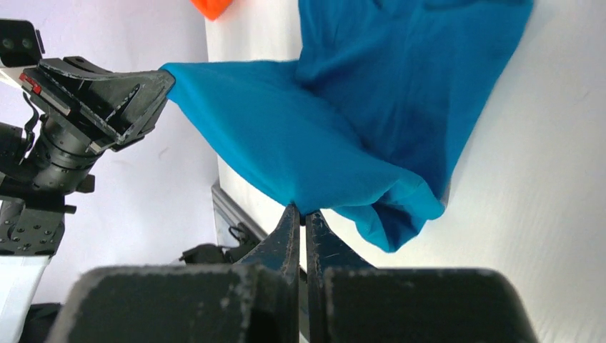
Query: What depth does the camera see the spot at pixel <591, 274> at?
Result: around 18.6 centimeters
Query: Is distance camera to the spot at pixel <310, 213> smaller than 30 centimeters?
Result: yes
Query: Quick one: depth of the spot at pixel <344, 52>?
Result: around 30.9 centimeters
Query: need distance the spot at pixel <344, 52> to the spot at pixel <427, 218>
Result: around 17.9 centimeters
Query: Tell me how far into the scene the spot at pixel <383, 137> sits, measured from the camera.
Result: around 28.8 centimeters
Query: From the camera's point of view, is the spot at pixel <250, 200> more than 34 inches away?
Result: no
